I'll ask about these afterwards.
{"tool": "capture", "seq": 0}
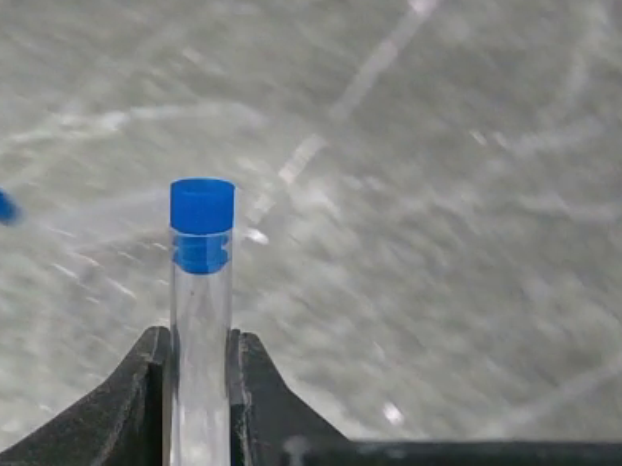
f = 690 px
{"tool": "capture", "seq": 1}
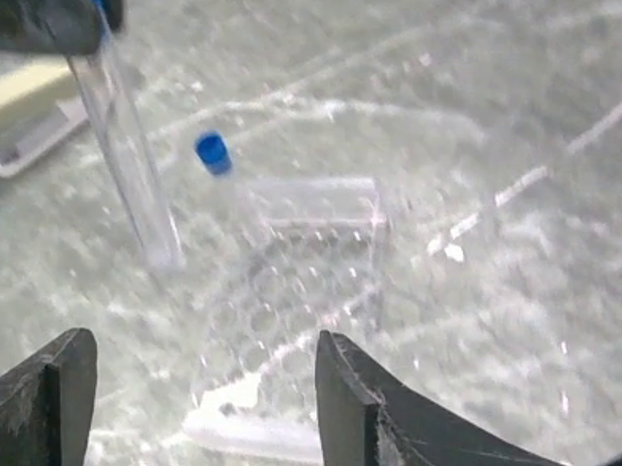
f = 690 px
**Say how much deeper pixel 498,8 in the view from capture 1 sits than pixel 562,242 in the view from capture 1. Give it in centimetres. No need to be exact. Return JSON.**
{"value_cm": 8}

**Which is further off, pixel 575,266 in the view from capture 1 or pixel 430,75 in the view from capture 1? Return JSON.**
{"value": "pixel 430,75 in the view from capture 1"}

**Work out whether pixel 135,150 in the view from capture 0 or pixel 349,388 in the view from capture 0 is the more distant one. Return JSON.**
{"value": "pixel 135,150 in the view from capture 0"}

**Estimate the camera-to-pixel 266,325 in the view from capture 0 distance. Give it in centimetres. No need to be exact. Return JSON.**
{"value_cm": 34}

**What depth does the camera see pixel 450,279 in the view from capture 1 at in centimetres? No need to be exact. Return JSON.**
{"value_cm": 34}

